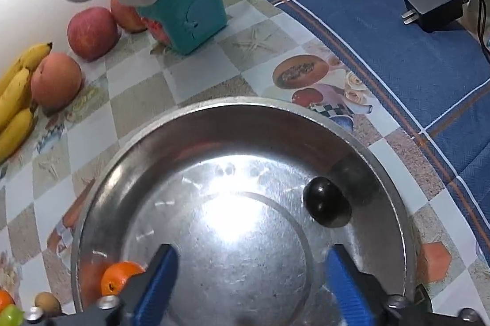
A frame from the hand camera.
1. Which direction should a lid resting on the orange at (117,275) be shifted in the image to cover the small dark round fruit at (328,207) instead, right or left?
Right
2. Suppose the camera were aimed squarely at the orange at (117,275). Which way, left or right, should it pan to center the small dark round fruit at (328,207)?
Right
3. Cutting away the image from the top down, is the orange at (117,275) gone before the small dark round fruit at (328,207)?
No
